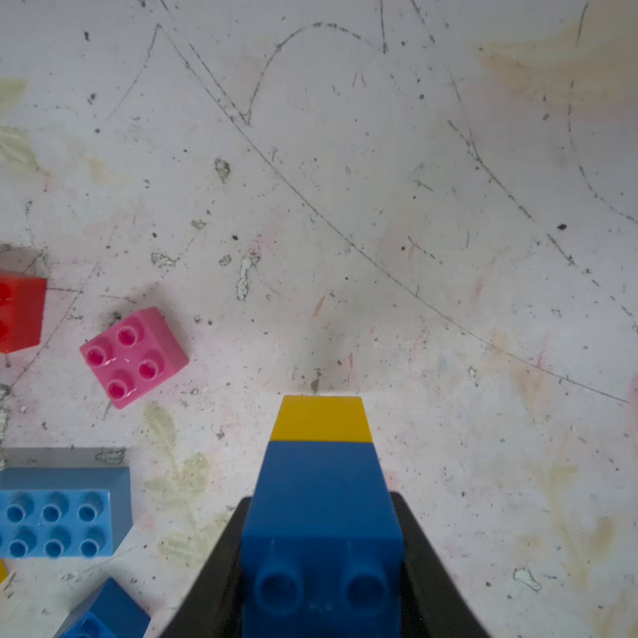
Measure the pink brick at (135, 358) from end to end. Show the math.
Actual size ≈ 3.1 cm
Opposite edges: (114, 325), (154, 387)
Apparent size = √((154 − 114)² + (387 − 325)²) = 74 px
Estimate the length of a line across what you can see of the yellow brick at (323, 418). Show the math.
Actual size ≈ 3.1 cm
Opposite edges: (277, 418), (366, 419)
Apparent size = √((366 − 277)² + (419 − 418)²) = 89 px
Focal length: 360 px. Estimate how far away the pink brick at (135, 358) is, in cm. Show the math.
Depth = focal length × actual size / apparent size = 360 × 3.1 / 74 = 15.1 cm
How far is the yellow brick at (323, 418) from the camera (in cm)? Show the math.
Depth = focal length × actual size / apparent size = 360 × 3.1 / 89 = 12.5 cm
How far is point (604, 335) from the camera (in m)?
0.18
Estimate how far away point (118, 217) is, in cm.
17.2
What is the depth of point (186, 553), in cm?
19.0
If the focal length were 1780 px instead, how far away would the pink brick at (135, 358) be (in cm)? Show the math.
Depth = focal length × actual size / apparent size = 1780 × 3.1 / 74 = 74.6 cm
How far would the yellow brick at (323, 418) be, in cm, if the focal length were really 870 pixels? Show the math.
Depth = focal length × actual size / apparent size = 870 × 3.1 / 89 = 30.3 cm
